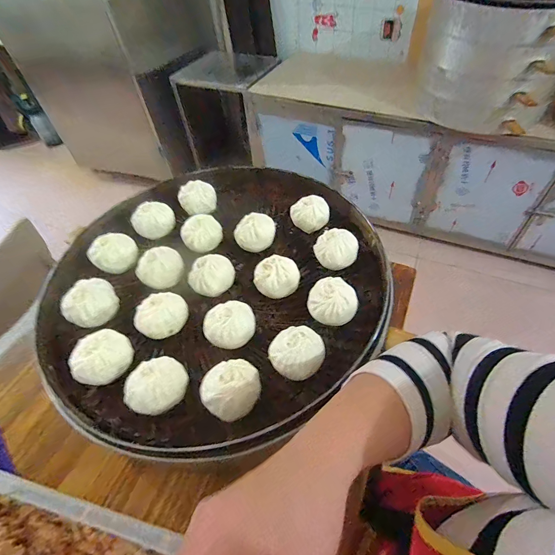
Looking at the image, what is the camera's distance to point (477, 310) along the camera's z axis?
1963 mm

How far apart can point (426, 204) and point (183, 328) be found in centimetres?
145.3

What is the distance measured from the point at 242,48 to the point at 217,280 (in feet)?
6.36

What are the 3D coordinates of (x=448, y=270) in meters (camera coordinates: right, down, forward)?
(1.024, -0.039, 1.810)

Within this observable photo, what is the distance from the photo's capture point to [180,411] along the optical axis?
39.2 centimetres

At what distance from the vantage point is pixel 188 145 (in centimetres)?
192.8

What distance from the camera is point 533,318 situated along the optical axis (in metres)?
1.81

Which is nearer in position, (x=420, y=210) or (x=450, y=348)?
(x=450, y=348)

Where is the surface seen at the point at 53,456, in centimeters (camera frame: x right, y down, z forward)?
(-31.1, 25.1, 47.1)

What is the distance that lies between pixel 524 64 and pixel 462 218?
2.442 ft

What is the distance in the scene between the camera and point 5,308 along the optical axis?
802 millimetres

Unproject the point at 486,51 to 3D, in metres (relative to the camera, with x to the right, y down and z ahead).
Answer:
(0.696, -0.751, 0.995)

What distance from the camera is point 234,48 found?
6.147ft

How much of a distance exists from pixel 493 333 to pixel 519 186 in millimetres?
1054

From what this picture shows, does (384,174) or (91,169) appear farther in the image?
(91,169)

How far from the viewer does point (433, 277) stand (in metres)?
1.87

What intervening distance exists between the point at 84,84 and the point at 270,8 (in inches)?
46.08

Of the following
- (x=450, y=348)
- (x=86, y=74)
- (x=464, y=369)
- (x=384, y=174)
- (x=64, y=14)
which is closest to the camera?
(x=464, y=369)

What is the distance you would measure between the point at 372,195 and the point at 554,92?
0.78 metres

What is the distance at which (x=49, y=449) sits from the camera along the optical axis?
0.48 meters

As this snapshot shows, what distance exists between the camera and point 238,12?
1748 millimetres

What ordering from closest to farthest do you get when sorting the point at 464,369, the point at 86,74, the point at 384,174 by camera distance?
the point at 464,369 → the point at 384,174 → the point at 86,74

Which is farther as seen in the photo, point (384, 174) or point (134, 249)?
point (384, 174)
